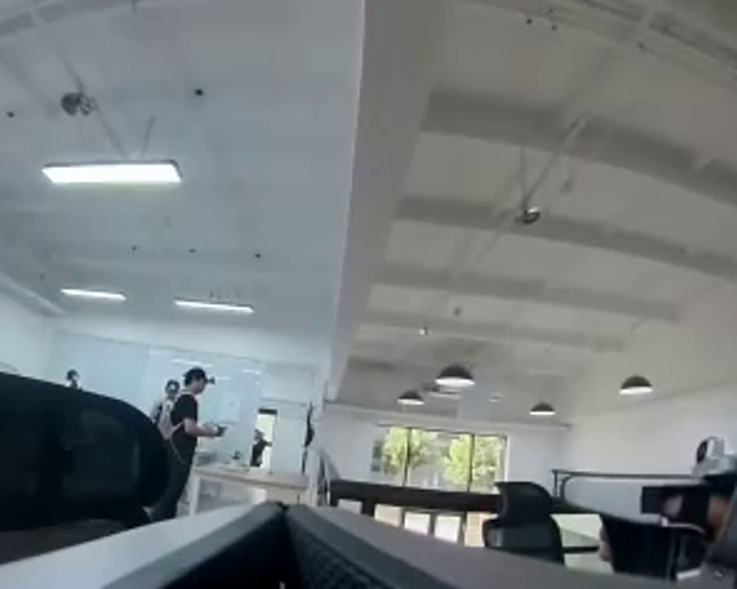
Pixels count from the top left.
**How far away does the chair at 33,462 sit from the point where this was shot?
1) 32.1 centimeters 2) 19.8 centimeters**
1

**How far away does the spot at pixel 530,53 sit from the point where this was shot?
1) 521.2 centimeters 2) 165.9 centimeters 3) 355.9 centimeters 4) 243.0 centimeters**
4

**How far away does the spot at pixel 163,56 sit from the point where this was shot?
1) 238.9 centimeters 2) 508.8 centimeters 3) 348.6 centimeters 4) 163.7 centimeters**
1

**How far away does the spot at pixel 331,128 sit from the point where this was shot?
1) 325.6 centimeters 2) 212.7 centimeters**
1

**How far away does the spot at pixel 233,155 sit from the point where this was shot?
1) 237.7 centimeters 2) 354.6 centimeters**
2

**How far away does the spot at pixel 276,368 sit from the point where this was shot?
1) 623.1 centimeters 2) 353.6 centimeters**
1

